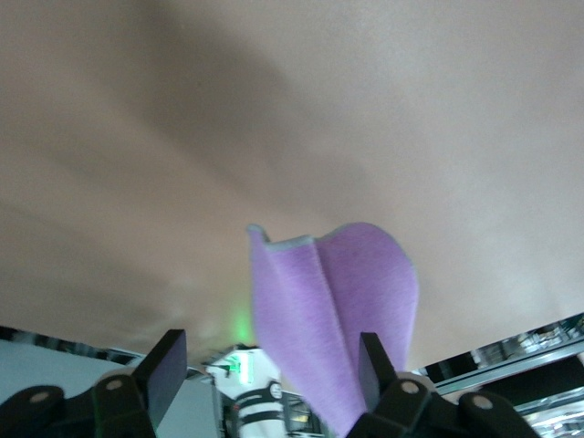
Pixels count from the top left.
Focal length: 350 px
* **lens-to-spot at (125, 101) distance (centimetres):** 39.1
* **Euclidean the spot at (101, 200)–the spot at (53, 151) (centimetres):** 9.0
* **the spot at (101, 200) range from camera (centimetres):** 49.0
